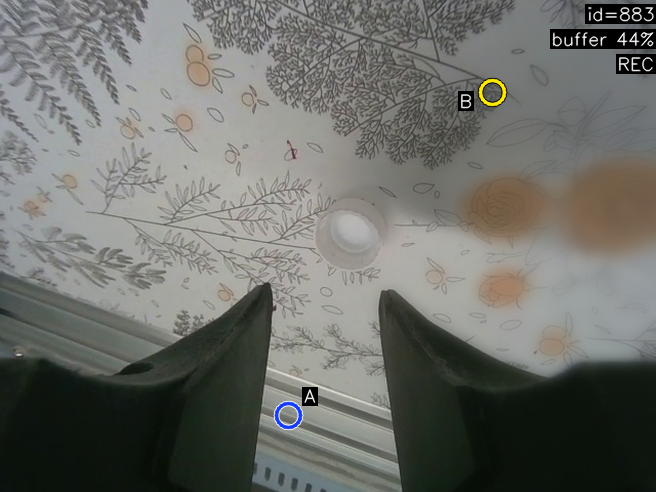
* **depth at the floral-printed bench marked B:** 14.6 cm
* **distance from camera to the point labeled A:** 26.9 cm
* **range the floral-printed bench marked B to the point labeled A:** 22.7 cm
